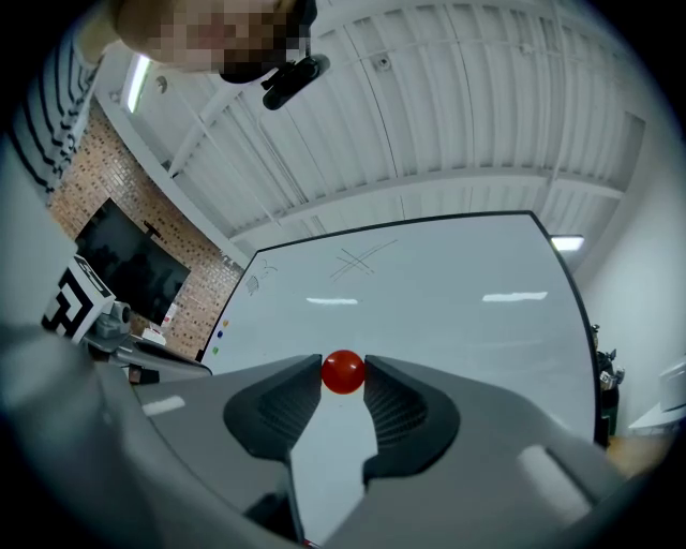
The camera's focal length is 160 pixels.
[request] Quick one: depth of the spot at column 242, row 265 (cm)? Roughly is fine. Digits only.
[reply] 265
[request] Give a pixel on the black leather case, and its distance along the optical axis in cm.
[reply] Not in view
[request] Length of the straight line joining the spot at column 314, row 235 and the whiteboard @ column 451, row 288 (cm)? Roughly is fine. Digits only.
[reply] 217
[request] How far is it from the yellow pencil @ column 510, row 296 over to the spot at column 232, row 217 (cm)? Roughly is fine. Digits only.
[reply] No yellow pencil in view
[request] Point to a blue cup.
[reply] Blue cup not visible
